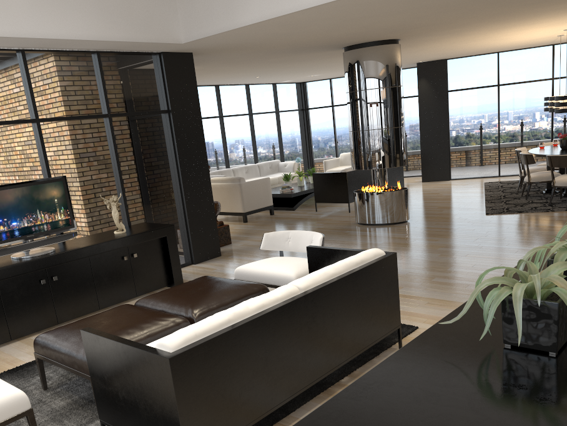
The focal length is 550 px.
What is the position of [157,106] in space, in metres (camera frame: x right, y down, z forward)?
(-1.60, -1.34, 7.16)

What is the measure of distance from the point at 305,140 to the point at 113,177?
30.4 feet

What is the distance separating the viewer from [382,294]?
3825 millimetres

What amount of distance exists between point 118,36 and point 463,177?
941 centimetres

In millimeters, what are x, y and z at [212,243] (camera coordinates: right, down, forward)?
(-1001, 422, 7729)

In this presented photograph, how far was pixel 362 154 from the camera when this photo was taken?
343 inches

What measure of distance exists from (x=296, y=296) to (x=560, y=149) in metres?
8.40

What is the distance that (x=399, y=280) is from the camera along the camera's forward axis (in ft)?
18.9

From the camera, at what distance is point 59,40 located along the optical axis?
561cm

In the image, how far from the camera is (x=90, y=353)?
2.99 metres

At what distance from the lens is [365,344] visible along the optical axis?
3.69 m

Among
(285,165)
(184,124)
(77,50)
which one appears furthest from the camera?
(285,165)

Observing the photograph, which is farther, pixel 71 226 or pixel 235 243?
pixel 235 243

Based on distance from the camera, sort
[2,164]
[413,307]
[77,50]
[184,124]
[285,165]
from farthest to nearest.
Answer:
[285,165]
[184,124]
[77,50]
[2,164]
[413,307]

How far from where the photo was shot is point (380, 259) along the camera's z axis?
149 inches

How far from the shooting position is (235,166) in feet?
44.6

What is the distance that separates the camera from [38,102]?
19.8ft

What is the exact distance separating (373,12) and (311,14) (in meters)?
0.75

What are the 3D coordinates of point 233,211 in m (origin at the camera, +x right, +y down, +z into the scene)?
(-0.94, -0.03, 10.57)

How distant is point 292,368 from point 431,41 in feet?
24.3

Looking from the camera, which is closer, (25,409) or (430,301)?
(25,409)

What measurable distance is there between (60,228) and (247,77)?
23.3 ft

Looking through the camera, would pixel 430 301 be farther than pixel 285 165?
No
